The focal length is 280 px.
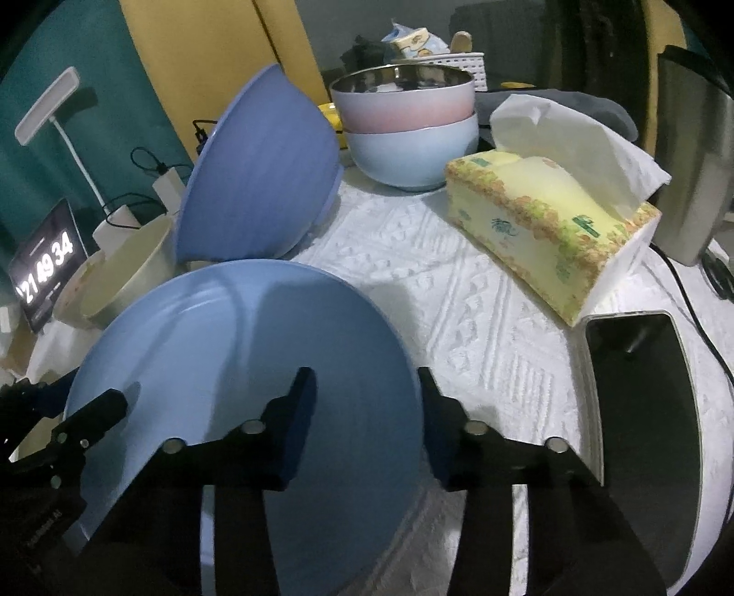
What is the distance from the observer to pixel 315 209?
17.1 centimetres

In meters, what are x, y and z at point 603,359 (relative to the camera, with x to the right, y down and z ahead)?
(0.112, 0.028, 0.095)

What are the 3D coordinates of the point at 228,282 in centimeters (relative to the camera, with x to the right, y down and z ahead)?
(-8.7, -1.1, 16.7)

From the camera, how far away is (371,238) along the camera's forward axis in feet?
0.682

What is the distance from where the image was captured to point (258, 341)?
0.152 meters

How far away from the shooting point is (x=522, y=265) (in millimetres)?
136

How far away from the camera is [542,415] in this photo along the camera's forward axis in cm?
9.9

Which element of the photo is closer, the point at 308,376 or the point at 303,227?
the point at 308,376

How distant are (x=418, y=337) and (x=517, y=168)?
0.109 metres

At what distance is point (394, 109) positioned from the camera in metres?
0.157

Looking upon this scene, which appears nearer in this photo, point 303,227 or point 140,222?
point 303,227

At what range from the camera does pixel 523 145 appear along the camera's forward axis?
12.8 centimetres

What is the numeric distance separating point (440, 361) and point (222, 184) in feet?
0.454

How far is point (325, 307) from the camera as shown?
0.473 feet

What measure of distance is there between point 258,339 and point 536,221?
158mm

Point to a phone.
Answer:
[642, 413]

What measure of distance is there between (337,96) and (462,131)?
96 mm

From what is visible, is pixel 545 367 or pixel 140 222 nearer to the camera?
pixel 545 367

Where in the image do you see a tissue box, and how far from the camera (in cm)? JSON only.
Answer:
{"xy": [551, 220], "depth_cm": 10.4}

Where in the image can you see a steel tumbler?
(693, 161)
